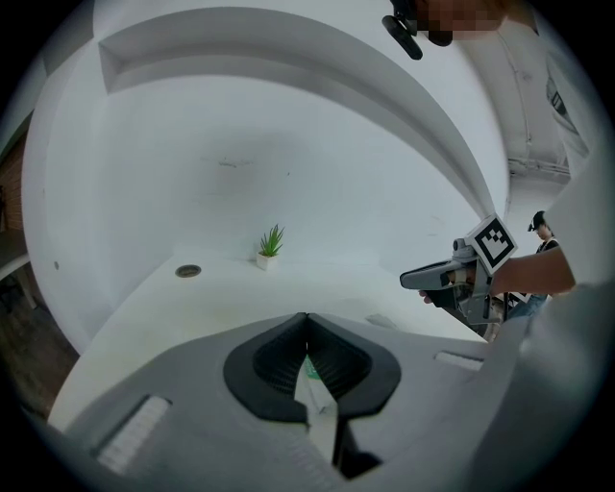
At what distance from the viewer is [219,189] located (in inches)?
14.27

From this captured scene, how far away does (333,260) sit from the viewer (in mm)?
551

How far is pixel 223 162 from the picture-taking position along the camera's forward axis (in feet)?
1.125

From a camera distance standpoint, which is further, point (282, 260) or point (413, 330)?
point (282, 260)

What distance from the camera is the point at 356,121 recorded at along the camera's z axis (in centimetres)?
41.2

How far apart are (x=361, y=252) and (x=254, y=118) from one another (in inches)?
23.84

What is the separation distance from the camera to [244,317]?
0.773ft

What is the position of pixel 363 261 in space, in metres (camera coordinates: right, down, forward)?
(0.244, 0.078, 0.601)

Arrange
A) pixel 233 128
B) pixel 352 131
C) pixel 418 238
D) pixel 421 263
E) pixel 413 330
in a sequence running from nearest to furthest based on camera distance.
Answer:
1. pixel 413 330
2. pixel 233 128
3. pixel 352 131
4. pixel 418 238
5. pixel 421 263

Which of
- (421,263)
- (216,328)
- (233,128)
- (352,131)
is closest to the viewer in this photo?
(216,328)

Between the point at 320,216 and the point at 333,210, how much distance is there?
53mm

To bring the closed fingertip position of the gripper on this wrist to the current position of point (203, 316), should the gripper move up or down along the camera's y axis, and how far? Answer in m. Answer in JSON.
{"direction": "down", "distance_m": 0.076}

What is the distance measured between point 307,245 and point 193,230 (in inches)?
14.40

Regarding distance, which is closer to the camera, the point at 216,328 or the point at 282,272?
the point at 216,328

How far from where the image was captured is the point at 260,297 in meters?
0.300

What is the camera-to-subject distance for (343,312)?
29.5 cm

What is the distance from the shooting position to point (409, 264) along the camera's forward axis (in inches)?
28.86

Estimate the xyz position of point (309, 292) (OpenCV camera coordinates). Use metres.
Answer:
(0.007, 0.122, 0.352)

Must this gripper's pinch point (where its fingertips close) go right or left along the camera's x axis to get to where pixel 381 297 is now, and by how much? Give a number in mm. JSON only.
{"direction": "right", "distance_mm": 203}

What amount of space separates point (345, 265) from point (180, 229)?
1.920ft

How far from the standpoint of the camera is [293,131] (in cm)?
37.0

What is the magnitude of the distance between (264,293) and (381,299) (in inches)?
12.33

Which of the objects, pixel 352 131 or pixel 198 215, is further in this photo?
pixel 352 131

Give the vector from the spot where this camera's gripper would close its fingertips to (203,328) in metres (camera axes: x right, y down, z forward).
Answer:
(-0.178, 0.085, 0.077)

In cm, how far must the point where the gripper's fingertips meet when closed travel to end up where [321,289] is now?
27.3

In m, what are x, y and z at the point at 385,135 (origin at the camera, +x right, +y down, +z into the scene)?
(0.314, -0.436, 0.457)

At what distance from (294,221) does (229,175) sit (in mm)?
239
